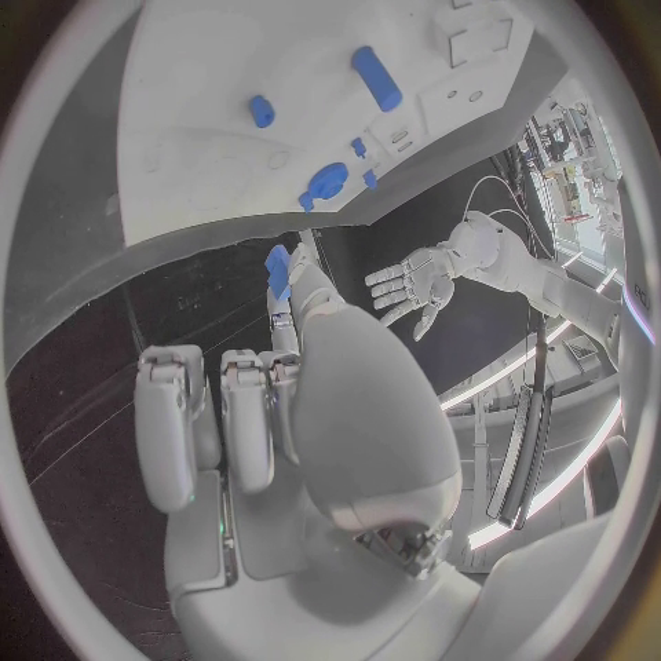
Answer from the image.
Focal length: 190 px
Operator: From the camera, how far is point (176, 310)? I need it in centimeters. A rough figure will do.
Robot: 53
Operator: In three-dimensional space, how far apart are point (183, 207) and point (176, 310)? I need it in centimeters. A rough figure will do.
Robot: 56
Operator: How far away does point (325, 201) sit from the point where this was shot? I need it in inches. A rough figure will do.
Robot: 12
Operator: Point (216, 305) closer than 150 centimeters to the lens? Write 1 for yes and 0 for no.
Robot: 1
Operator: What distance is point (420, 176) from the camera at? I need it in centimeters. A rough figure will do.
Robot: 40
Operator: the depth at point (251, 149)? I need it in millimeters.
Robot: 122
